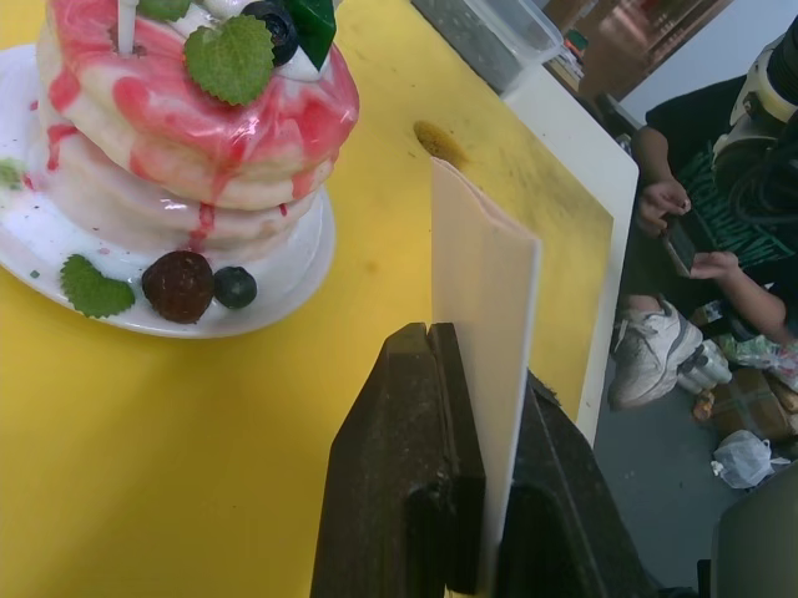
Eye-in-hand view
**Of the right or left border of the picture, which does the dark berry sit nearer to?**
left

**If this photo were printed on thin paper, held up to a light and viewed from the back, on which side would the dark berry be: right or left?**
right

